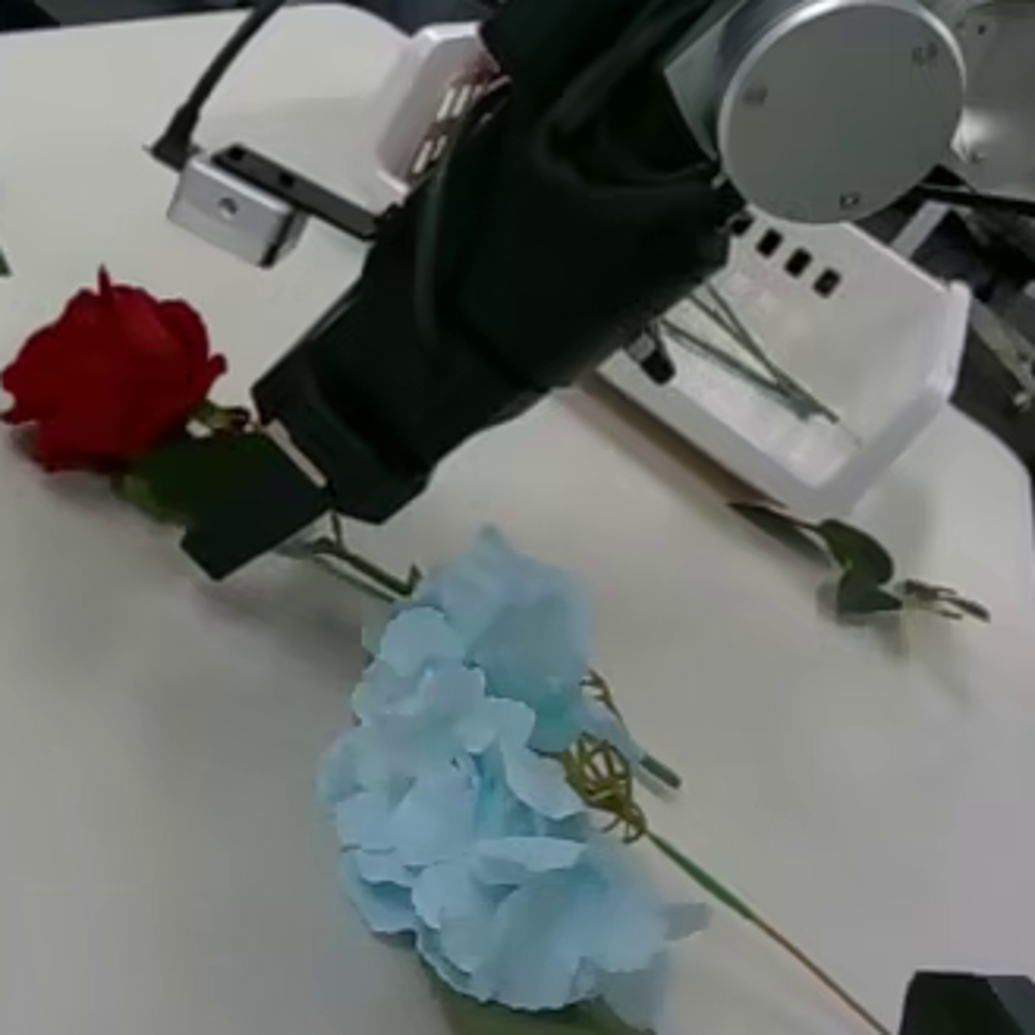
- the stem @ <668, 850> range from camera: 45.8 centimeters.
- nearest to cam (the red flower @ <111, 375>|the blue flower @ <441, 810>): The blue flower.
- the red flower @ <111, 375> width: 7.9 centimeters.
